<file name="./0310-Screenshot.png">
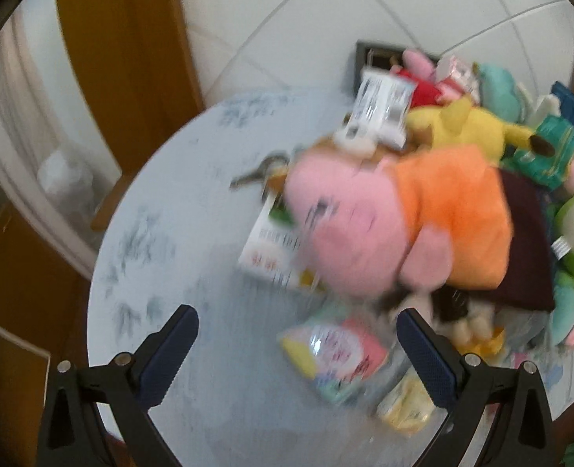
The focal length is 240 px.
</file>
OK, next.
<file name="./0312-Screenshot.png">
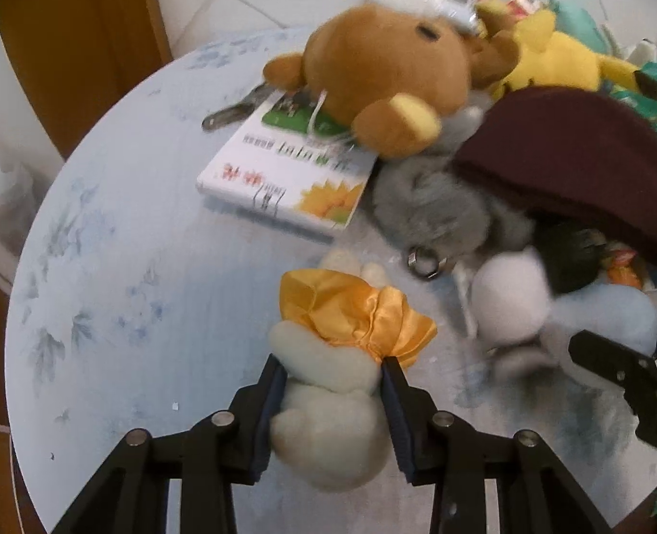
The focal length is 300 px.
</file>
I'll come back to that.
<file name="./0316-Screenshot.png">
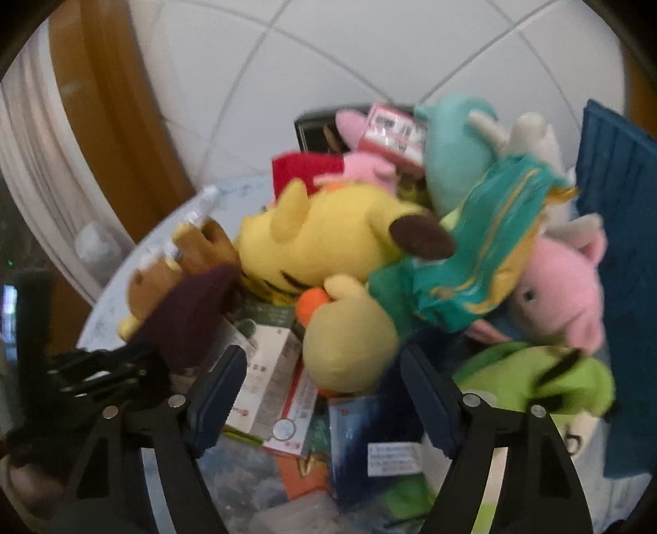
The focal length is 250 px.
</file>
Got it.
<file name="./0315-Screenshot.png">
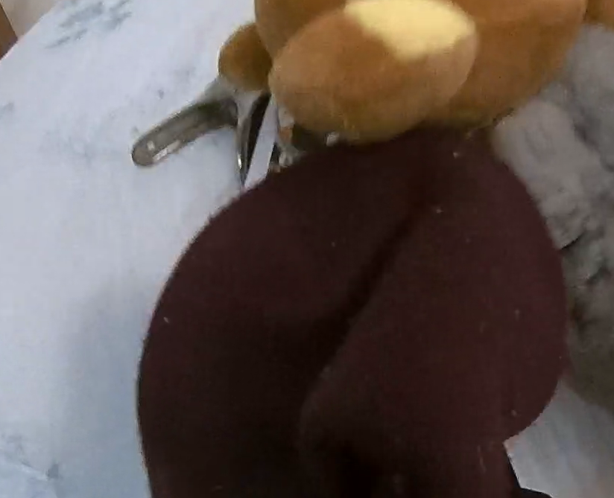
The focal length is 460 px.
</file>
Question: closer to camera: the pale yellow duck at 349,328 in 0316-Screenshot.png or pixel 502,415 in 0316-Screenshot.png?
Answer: Pixel 502,415 in 0316-Screenshot.png.

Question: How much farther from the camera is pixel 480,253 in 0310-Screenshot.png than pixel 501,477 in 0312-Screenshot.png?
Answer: 7.7 cm.

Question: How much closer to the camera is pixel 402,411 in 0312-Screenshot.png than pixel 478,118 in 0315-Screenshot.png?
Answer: 4.4 cm.

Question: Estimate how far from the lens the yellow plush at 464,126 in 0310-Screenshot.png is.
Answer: About 25.9 cm.

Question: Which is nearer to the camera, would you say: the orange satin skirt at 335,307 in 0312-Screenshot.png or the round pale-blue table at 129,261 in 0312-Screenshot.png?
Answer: The orange satin skirt.

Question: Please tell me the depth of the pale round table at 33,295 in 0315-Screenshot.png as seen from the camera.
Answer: About 20.2 cm.

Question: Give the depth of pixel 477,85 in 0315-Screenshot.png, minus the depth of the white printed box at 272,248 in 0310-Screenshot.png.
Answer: -16.3 cm.

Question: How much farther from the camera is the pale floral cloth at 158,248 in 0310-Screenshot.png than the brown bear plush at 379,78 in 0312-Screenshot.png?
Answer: 19.9 cm.

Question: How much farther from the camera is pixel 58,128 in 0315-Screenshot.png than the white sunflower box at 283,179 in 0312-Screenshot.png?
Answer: 9.9 cm.

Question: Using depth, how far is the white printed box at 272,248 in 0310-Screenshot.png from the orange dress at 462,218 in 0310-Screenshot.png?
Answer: About 19.7 cm.

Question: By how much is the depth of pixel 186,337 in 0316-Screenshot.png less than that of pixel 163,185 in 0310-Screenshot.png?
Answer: 23.9 cm.

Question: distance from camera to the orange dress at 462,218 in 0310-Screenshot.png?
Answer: About 13.3 cm.

